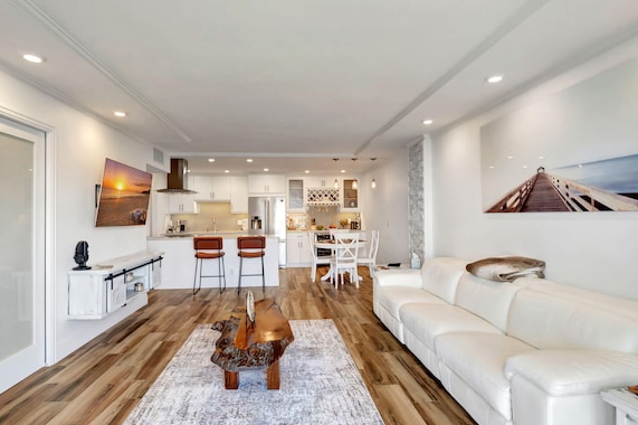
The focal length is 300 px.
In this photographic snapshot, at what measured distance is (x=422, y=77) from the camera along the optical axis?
272 centimetres

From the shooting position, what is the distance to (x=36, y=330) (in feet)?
8.60

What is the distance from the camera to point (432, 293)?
3453 millimetres

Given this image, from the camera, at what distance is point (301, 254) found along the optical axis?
8207 mm

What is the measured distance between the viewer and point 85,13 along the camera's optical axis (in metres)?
1.74

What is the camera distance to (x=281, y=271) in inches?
298

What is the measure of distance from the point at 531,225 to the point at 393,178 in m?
3.62

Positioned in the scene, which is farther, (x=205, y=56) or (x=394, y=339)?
(x=394, y=339)

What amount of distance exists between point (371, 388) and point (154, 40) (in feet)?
9.73

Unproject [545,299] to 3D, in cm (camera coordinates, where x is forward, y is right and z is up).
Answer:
(214, 156, -60)

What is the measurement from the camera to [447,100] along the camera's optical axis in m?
3.14

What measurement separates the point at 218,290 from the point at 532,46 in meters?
5.38

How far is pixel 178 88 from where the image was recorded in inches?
110

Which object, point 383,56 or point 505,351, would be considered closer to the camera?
point 505,351

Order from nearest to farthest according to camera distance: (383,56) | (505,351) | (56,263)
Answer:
1. (505,351)
2. (383,56)
3. (56,263)

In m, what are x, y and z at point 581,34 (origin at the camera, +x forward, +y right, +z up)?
(2.04, 1.69, 1.15)

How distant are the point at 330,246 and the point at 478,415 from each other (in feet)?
13.9

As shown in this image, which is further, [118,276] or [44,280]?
[118,276]

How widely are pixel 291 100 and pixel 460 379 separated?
2827 mm

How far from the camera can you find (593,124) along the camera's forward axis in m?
2.19

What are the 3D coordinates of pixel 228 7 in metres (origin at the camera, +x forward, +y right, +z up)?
(1.73, -0.52, 1.17)

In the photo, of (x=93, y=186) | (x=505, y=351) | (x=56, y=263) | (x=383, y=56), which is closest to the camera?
(x=505, y=351)

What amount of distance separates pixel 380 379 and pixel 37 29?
3435 millimetres
